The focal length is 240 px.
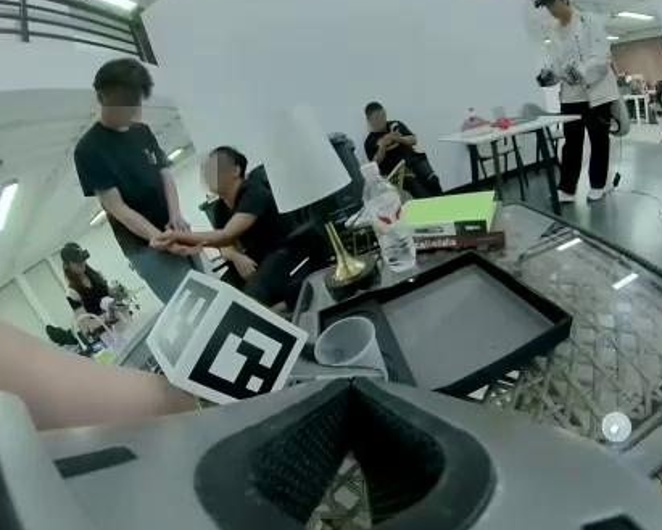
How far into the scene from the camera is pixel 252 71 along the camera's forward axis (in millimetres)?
2058

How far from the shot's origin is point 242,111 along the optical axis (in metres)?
2.235

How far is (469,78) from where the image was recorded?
1901 mm

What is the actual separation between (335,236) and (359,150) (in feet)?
6.965

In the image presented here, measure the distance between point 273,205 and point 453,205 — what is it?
957mm

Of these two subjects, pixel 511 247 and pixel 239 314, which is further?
pixel 511 247

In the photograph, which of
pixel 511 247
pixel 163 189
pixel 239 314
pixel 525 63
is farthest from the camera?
pixel 525 63

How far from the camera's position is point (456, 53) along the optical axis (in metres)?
1.815

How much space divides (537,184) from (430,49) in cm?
175.1

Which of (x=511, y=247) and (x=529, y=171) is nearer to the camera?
(x=511, y=247)

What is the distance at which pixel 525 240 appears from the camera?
39.7 centimetres

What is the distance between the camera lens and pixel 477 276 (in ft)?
1.219

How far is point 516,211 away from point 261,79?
264.4 centimetres

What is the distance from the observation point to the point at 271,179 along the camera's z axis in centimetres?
44.6

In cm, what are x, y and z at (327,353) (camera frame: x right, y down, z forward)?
(-0.4, 10.1, 26.8)

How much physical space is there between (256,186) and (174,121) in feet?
7.306

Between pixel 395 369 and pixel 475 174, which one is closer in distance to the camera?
pixel 395 369

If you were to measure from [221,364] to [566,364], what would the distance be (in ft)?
1.099

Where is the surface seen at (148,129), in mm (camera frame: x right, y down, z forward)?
(-907, -655, 963)

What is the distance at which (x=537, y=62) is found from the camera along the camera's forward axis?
1.689 meters

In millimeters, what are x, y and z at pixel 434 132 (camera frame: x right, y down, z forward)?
(1038, -1355, 2169)

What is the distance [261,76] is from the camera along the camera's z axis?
2075mm

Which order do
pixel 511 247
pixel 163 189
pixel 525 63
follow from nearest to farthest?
1. pixel 511 247
2. pixel 163 189
3. pixel 525 63
